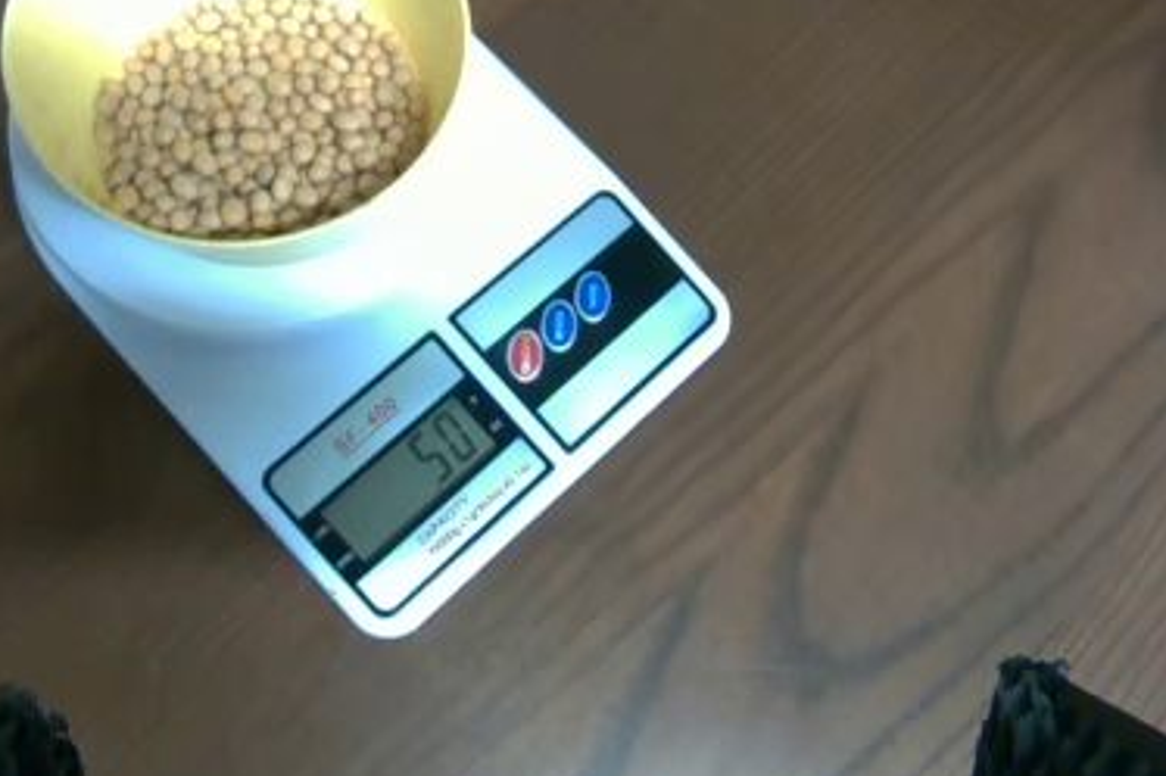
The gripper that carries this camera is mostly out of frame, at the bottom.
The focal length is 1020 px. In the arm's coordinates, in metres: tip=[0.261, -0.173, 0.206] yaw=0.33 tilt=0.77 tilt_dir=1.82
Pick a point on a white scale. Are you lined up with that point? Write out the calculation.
White scale: pixel (568, 172)
Spot straight below the gripper: (468, 722)
Error right in the picture ~ 0.027 m
Error up in the picture ~ 0.168 m
Picture right, in the arm's axes = (cos(yaw), sin(yaw)) = (cos(0.33), sin(0.33)) = (0.946, 0.324)
Picture up, in the arm's axes = (-sin(yaw), cos(yaw)) = (-0.324, 0.946)
Move = error right * picture right + error up * picture up = 0.027 * (0.946, 0.324) + 0.168 * (-0.324, 0.946) = (-0.029, 0.168) m
Goal = tip + move = (0.261, -0.173) + (-0.029, 0.168) = (0.232, -0.005) m
Length of the move = sqrt((-0.029)**2 + 0.168**2) = 0.170 m
Lined up (within 0.02 m)? 0.170 >= 0.02, so no
